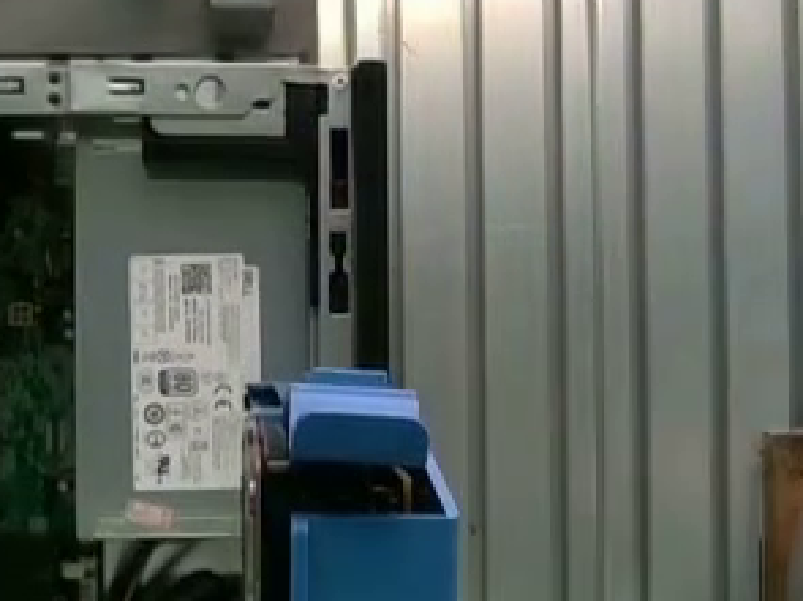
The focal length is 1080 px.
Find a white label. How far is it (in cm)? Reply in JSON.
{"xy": [191, 303], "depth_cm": 35.5}
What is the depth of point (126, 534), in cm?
35.3
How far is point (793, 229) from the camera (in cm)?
52.4
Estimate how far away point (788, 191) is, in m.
0.525
